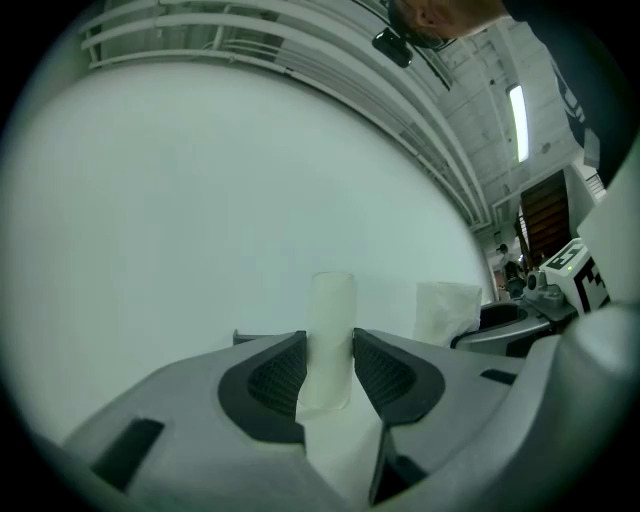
**Question:** Tell me the distance between the camera and point [351, 127]. Measure in centimeters. Round it. Reply in plain English.
**Answer:** 81 cm, roughly.

**Question:** Quick check: how far is point [418, 231] from point [231, 186], in centimeters? Round it. Reply in plain English.
**Answer:** Around 81 cm, point to point.

**Question:** I want to know how far point [237, 316] is from the camera. Measure in centimeters. Round it. Reply in plain English.
**Answer:** Maybe 23 cm.

